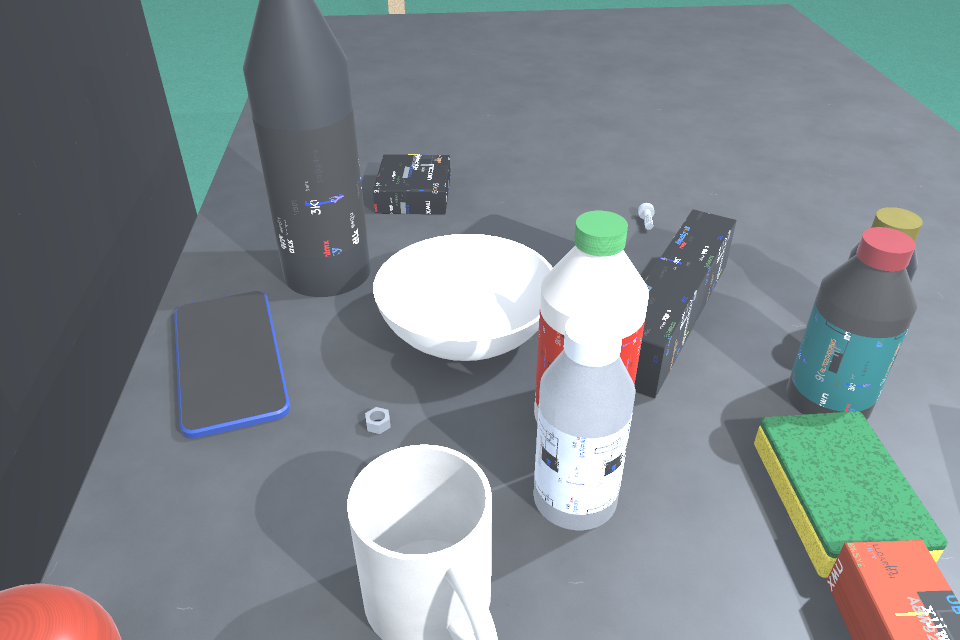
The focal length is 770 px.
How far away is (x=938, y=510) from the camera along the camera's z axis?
474 millimetres

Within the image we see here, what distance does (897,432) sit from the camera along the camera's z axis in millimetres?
526

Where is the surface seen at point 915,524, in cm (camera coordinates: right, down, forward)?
(24.7, 11.6, 43.5)

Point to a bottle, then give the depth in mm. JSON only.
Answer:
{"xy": [583, 425], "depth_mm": 408}

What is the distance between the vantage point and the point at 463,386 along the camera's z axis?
56.3cm

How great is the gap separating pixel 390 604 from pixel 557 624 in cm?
9.6

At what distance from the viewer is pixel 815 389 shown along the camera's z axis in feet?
1.712

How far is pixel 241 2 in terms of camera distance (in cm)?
419.4

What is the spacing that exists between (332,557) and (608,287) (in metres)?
0.226

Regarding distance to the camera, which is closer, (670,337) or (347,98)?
(670,337)

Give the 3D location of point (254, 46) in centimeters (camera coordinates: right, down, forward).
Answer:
(-15.8, -19.2, 53.9)

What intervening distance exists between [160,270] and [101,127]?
0.907 feet

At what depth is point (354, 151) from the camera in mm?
602

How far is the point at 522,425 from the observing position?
53.2cm

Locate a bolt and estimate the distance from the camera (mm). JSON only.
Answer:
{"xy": [646, 214], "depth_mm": 736}

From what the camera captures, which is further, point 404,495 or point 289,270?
point 289,270

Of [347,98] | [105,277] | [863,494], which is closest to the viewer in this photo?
[863,494]

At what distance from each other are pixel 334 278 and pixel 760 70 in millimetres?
733

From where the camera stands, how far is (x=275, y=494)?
485 millimetres
